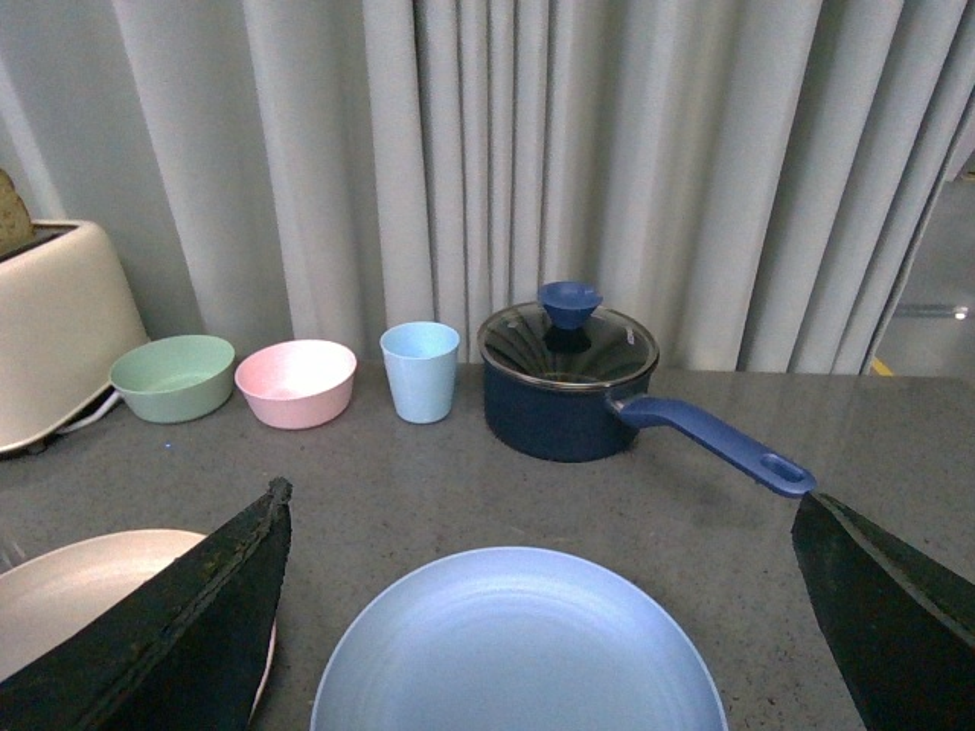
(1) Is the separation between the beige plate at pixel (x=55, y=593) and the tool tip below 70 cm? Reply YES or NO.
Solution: YES
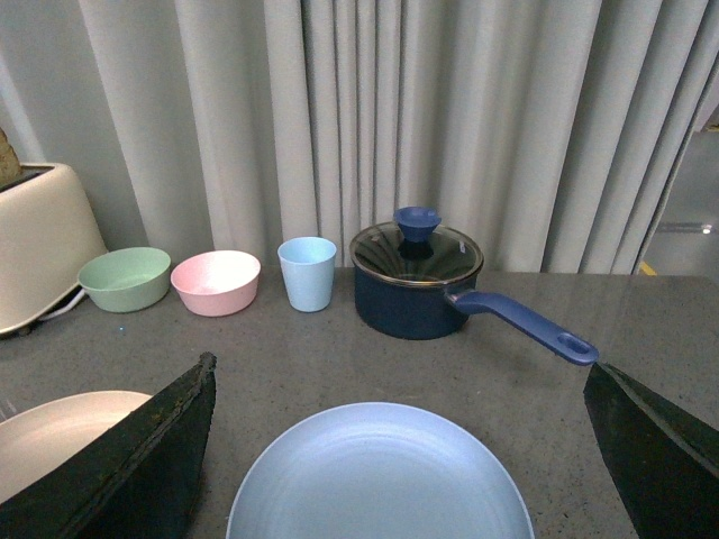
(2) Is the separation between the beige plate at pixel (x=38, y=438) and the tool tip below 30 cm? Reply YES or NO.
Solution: NO
